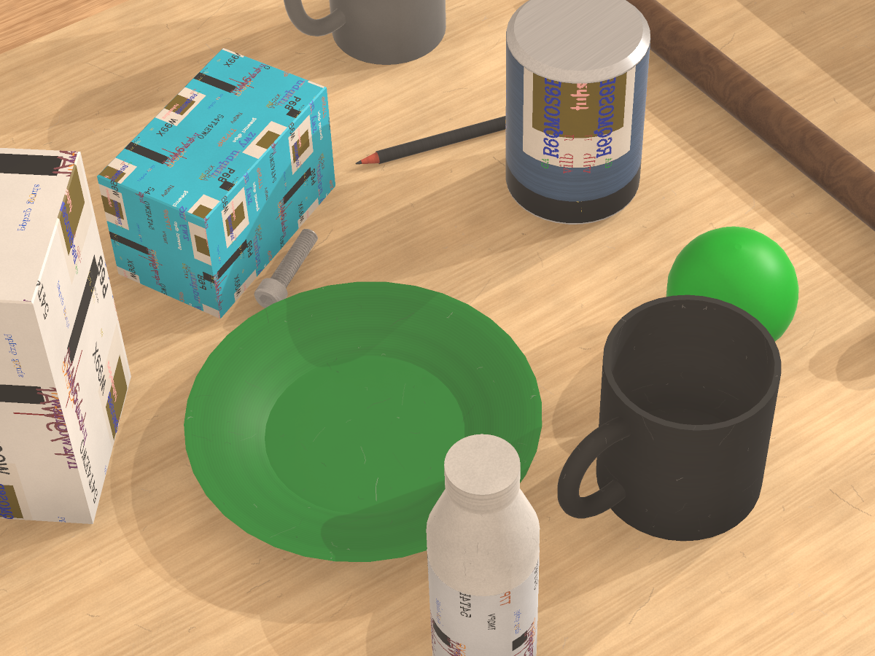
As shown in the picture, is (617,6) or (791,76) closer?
(617,6)

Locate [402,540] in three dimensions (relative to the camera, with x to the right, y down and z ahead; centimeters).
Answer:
(-1.6, 9.9, 89.3)

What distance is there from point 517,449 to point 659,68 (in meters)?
0.306

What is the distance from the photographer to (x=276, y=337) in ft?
3.214

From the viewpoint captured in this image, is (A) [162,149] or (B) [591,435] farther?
(A) [162,149]

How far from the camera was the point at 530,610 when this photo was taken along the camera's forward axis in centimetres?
81.5

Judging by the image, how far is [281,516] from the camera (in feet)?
2.978

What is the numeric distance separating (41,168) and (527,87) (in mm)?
260

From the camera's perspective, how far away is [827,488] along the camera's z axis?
926mm

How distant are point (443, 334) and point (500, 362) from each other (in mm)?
36

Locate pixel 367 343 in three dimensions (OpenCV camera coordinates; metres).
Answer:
(-0.036, 0.008, 0.984)

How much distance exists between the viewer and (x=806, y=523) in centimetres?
91.2

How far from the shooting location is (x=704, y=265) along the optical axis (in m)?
0.942

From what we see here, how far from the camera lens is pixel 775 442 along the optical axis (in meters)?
0.945

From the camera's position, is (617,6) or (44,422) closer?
(44,422)

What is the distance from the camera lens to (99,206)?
3.492ft

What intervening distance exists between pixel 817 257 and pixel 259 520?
13.24 inches
